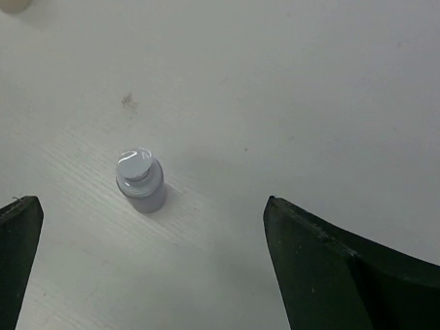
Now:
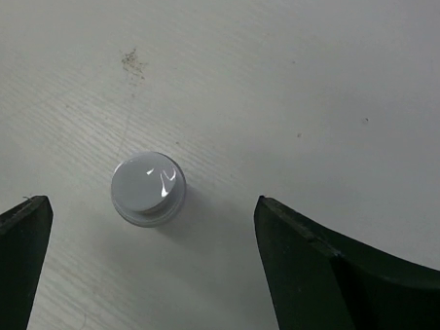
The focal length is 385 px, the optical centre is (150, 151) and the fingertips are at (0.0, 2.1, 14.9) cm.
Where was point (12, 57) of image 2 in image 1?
[43, 101]
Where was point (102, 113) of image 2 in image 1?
[108, 138]
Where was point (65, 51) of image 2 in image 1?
[81, 95]
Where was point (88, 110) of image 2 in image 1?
[98, 136]
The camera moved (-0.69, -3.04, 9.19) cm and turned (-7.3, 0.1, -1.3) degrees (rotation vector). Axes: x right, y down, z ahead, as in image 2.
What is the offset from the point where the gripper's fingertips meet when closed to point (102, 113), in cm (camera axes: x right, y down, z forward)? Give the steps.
Same point in image 1: (108, 138)
Lens distortion: small
Corrected for the turn = (108, 138) rotated by (7.3, -0.1, 1.3) degrees = (108, 87)
Disparity in y = 87 − 113 = -26 px
Pixels from centre = 87 − 151 = -64 px
Depth = (focal length × move down − pixels from centre × move ahead) ÷ disparity = (385 × (-3.04) − (-64) × 9.19) ÷ (-26) = (-1170.4 − (-588.16)) ÷ (-26) = -582.24 ÷ (-26) = 22.4 cm
Right of the camera = (x − centre x) × depth ÷ focal length = (102 − 150) × 22.4 ÷ 385 = -2.8 cm
Down from the camera = (y − centre y) × depth ÷ focal length = (113 − 151) × 22.4 ÷ 385 = -2.2 cm
Offset = (right, down, depth) − fingertips = (-2.8, -2.2, 22.4) − (0.0, 2.1, 14.9) = (-2.8, -4.3, 7.5) cm
Between the fingers? no
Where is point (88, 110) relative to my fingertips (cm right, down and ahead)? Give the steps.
Same point in image 1: (98, 136)
Lens distortion: small
Corrected for the turn = (98, 136) rotated by (7.3, -0.1, 1.3) degrees = (98, 85)
Disparity in y = 85 − 110 = -25 px
Pixels from centre = 85 − 151 = -66 px
Depth = (focal length × move down − pixels from centre × move ahead) ÷ disparity = (385 × (-3.04) − (-66) × 9.19) ÷ (-25) = (-1170.4 − (-606.54)) ÷ (-25) = -563.86 ÷ (-25) = 22.6 cm
Right of the camera = (x − centre x) × depth ÷ focal length = (88 − 150) × 22.6 ÷ 385 = -3.6 cm
Down from the camera = (y − centre y) × depth ÷ focal length = (110 − 151) × 22.6 ÷ 385 = -2.4 cm
Offset = (right, down, depth) − fingertips = (-3.6, -2.4, 22.6) − (0.0, 2.1, 14.9) = (-3.6, -4.5, 7.7) cm
Between the fingers? no
